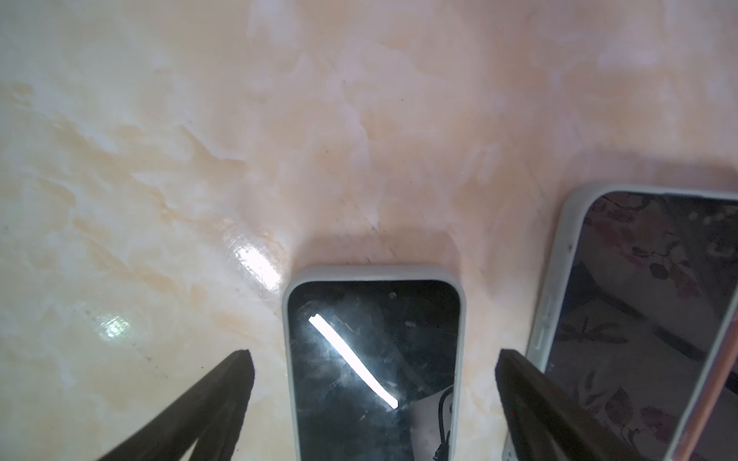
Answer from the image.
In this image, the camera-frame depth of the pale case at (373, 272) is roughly 0.108 metres.
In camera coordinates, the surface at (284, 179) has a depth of 0.103 metres.
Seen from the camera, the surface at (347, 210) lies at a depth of 0.106 metres.
